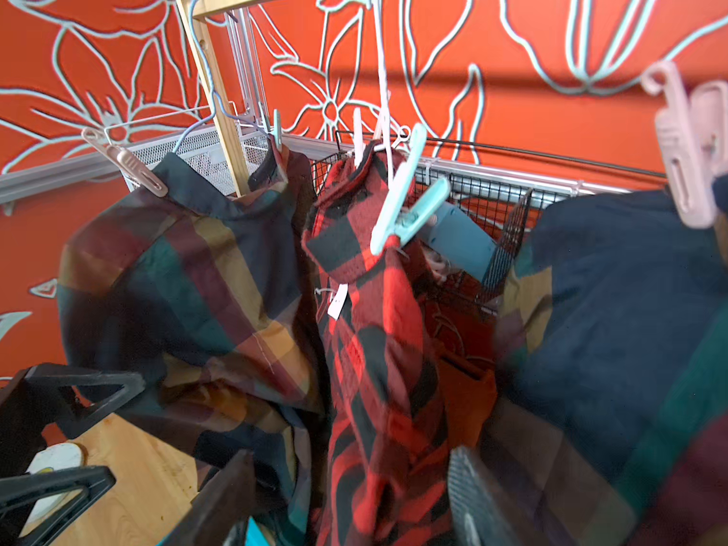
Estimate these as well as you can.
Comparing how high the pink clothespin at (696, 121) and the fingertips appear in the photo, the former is higher.
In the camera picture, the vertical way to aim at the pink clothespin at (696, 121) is up.
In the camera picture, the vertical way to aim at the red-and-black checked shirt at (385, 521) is down.
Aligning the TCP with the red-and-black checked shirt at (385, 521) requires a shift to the right.
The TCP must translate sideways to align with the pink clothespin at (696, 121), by 153 millimetres to the right.
